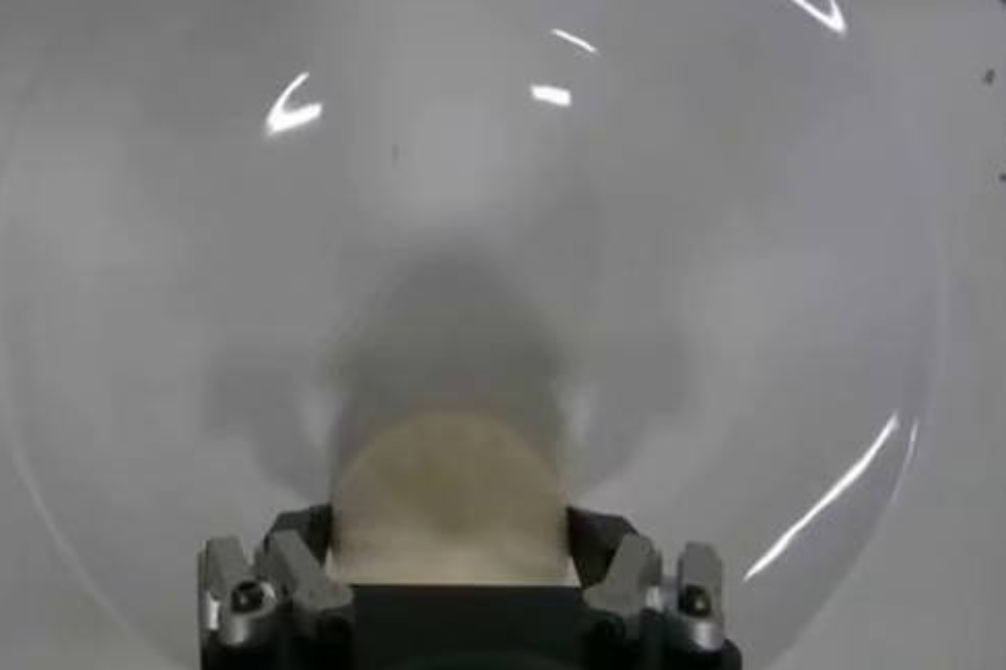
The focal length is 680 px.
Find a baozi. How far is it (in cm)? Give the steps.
Position in the image: (444, 491)
Edges: (332, 499), (563, 499)
Size in pixels = 563 - 332 = 231 px
Real size ≈ 8.0 cm
Distance = focal length × real size / size in pixels = 680 × 8.0 / 231 = 23.5 cm
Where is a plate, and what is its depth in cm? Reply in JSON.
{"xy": [163, 289], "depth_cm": 23.6}
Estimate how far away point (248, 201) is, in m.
0.242
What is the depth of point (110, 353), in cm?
22.9
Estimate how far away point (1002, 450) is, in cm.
25.4
